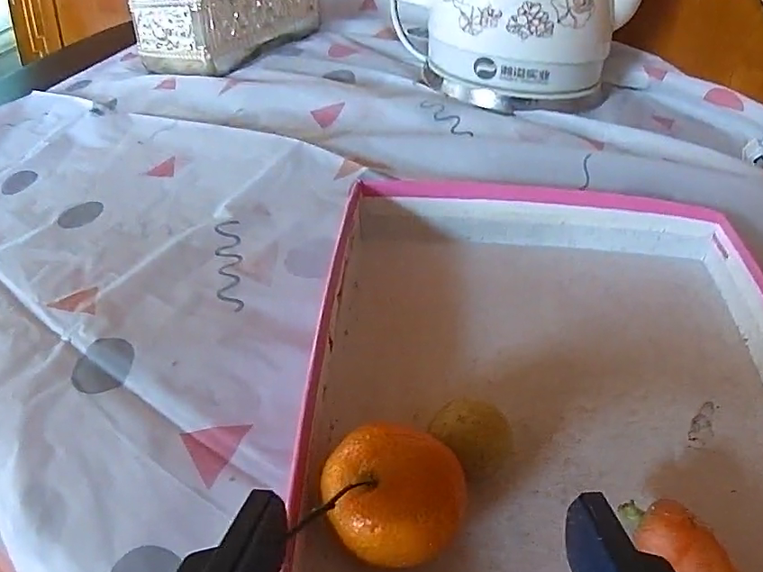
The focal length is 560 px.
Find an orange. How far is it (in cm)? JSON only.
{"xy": [401, 521], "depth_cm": 13.7}
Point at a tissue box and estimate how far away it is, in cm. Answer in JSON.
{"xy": [205, 16], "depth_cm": 39.1}
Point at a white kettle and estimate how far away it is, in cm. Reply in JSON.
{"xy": [526, 0], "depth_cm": 32.4}
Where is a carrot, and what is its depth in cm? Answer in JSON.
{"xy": [666, 529], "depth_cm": 14.6}
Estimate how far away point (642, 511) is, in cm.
16.9
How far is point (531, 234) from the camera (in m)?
0.260
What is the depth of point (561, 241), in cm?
26.2
